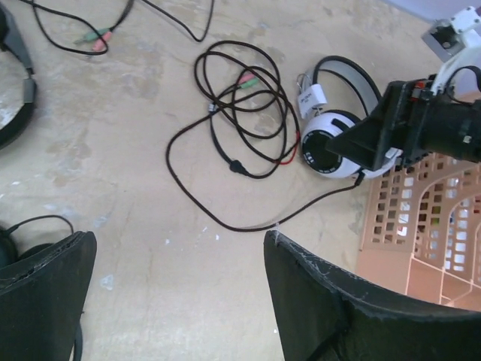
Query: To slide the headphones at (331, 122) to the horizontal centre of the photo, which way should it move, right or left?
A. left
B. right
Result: A.
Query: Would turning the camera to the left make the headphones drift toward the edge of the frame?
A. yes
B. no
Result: A.
